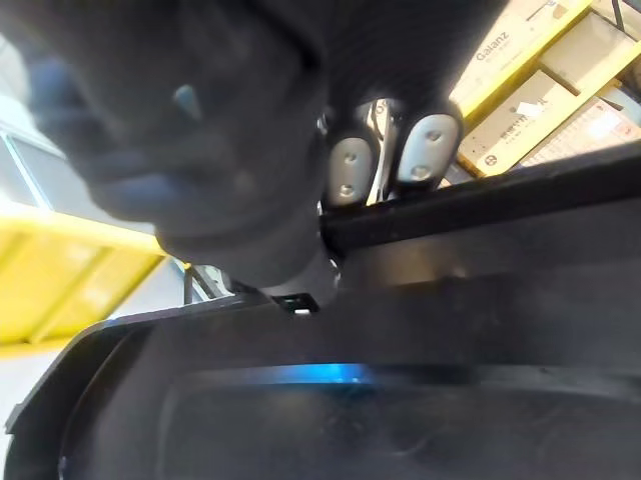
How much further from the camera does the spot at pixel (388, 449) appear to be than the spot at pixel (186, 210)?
About 4.9 cm
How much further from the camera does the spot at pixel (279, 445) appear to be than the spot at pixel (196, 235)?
About 6.0 cm
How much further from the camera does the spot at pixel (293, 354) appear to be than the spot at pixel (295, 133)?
About 7.2 cm
